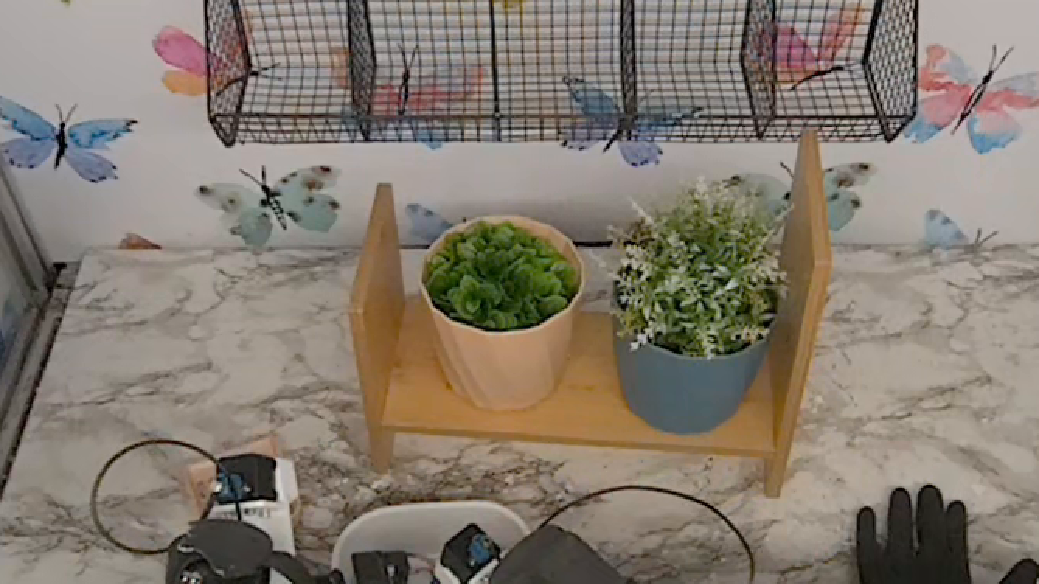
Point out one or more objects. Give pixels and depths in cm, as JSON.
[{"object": "blue pot white-green plant", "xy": [696, 286], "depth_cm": 89.8}, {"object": "pink pot green plant", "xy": [500, 291], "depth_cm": 94.6}, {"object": "wooden shelf stand", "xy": [407, 404], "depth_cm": 102.2}]
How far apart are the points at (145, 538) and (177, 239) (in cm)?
36.8
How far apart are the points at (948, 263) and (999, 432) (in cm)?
22.5
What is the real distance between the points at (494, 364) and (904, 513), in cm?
39.1
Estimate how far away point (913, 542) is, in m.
1.018
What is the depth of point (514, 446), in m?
1.084
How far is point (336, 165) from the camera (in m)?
1.199
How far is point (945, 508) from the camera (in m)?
1.028
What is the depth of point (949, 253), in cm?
124.8
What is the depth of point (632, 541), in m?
1.024
